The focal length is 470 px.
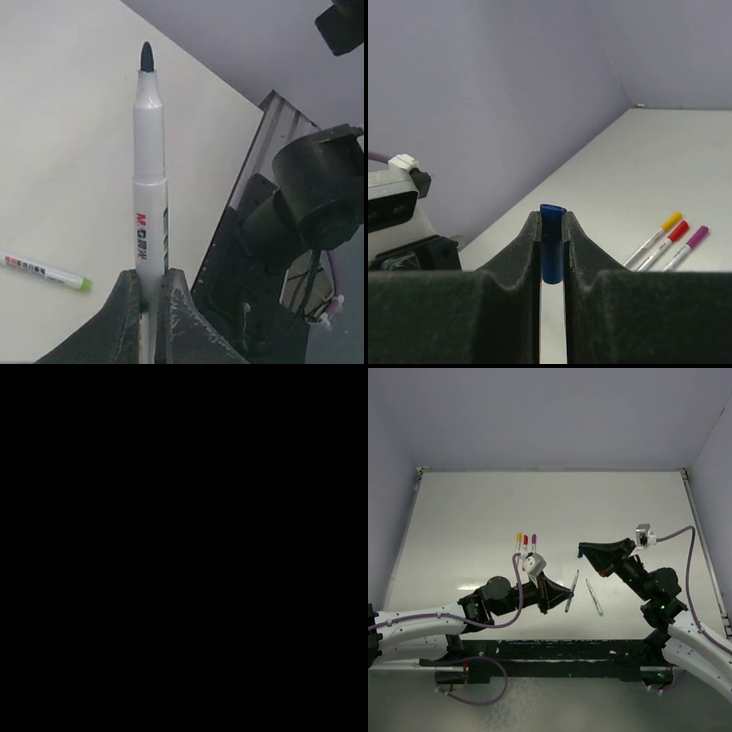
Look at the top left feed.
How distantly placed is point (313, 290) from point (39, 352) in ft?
0.979

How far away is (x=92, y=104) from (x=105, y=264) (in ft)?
0.604

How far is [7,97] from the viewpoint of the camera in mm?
429

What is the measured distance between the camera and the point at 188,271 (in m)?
0.419

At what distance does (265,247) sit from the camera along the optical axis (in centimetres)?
43.9

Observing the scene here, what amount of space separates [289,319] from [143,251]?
13.55 inches

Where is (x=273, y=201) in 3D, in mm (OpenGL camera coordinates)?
(85, -18, -432)

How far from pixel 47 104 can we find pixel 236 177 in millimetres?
226

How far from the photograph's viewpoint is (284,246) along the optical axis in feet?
1.402

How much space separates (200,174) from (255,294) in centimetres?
14.4

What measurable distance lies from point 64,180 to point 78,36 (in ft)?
0.696

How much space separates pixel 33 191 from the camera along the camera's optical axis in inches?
15.05

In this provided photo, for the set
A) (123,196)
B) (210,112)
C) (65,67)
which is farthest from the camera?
(210,112)

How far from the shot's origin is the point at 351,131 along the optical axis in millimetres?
384

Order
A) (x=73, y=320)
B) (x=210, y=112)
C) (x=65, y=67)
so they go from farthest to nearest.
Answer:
(x=210, y=112), (x=65, y=67), (x=73, y=320)

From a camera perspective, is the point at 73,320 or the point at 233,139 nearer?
the point at 73,320

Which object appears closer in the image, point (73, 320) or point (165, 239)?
point (165, 239)

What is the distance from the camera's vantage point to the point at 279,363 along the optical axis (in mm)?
404

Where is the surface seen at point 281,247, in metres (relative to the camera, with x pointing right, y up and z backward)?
(0.092, -0.061, -0.430)

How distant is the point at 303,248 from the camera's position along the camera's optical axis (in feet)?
1.395

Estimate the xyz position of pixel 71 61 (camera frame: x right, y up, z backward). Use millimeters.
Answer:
(-119, 130, -506)

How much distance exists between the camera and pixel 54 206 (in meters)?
0.385

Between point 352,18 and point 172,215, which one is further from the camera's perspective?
point 172,215
